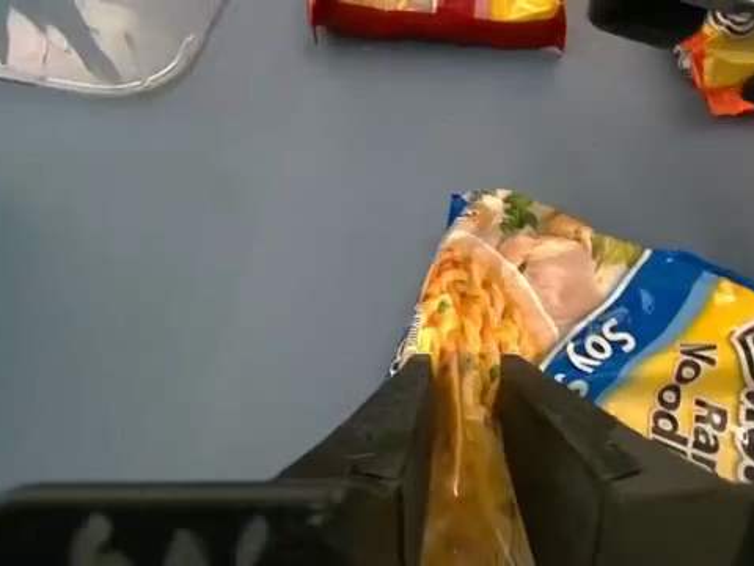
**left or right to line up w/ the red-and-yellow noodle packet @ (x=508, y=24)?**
Right

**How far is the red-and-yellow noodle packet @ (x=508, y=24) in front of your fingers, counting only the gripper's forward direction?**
5.1 in

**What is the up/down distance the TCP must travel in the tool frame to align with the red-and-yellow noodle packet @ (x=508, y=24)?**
3.4 in up

